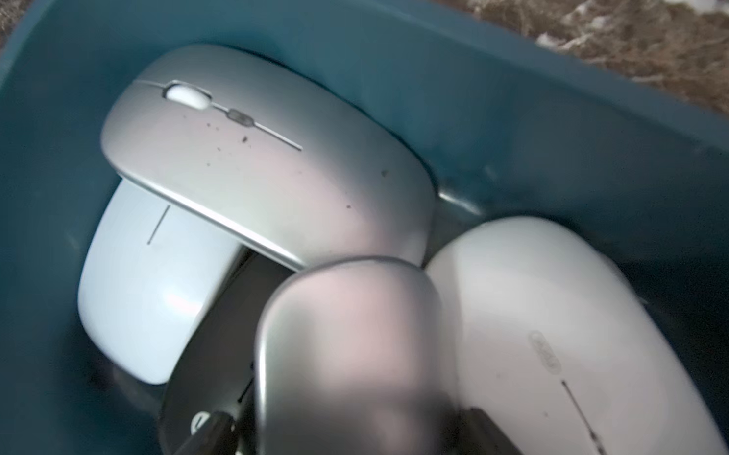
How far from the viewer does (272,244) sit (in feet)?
0.30

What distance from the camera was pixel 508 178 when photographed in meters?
0.11

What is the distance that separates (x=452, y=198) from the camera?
5.18 inches

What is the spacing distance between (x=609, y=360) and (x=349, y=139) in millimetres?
92

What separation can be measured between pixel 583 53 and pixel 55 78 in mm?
184

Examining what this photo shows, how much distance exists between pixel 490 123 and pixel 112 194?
0.14 metres

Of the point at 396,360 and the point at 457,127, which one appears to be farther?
the point at 457,127

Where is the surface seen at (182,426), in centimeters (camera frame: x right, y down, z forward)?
(-6.0, 6.2, 10.2)

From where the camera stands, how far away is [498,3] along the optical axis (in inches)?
5.60

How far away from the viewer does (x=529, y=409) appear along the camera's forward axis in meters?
0.09

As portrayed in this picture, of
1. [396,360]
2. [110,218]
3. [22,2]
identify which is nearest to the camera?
[396,360]

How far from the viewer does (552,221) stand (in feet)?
0.37

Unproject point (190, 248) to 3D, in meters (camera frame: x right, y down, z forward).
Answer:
(-0.063, 0.007, 0.114)

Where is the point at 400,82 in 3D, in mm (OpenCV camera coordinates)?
(10, -38, 95)

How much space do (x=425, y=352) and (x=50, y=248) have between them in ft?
0.44

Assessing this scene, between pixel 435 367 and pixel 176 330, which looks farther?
pixel 176 330

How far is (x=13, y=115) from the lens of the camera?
91 millimetres

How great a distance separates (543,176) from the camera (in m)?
0.10

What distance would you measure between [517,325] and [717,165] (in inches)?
2.03

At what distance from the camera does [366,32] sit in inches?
3.40

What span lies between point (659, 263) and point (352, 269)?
0.09 m

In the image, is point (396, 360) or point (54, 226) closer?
point (396, 360)

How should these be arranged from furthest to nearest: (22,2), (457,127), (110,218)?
(22,2)
(110,218)
(457,127)
